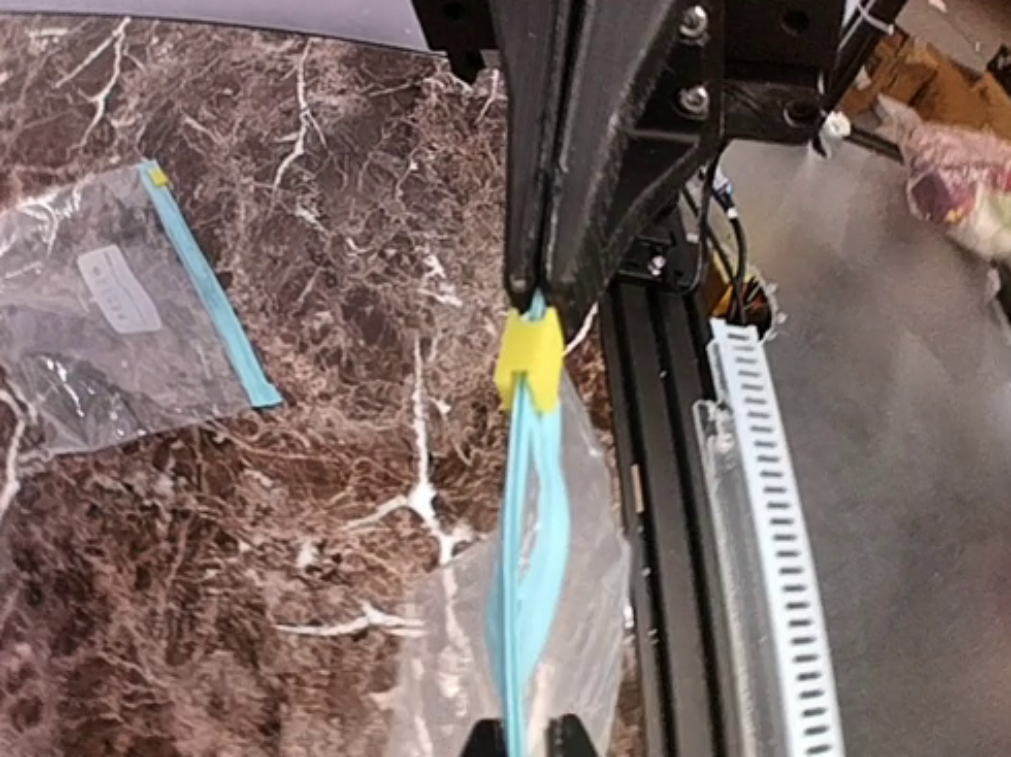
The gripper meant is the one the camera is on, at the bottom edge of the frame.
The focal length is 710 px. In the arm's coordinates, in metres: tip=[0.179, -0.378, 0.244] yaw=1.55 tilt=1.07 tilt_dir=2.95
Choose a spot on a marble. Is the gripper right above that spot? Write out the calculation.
Marble: at (91, 692)
Going straight down, the gripper lands at: (529, 745)
Gap right in the picture ≈ -0.132 m
Gap up in the picture ≈ 0.023 m
Picture right, in the arm's axes = (cos(yaw), sin(yaw)) = (cos(1.55), sin(1.55)) = (0.021, 1.000)
Picture up, in the arm's axes = (-sin(yaw), cos(yaw)) = (-1.000, 0.021)
Move = gap right · picture right + gap up · picture up = -0.132 · (0.021, 1.000) + 0.023 · (-1.000, 0.021) = (-0.026, -0.132) m
Goal = tip + move = (0.179, -0.378) + (-0.026, -0.132) = (0.153, -0.510) m
Distance to move = √((-0.026)² + (-0.132)²) = 0.135 m
Lined up (within 0.02 m)? 0.135 ≥ 0.02, so no
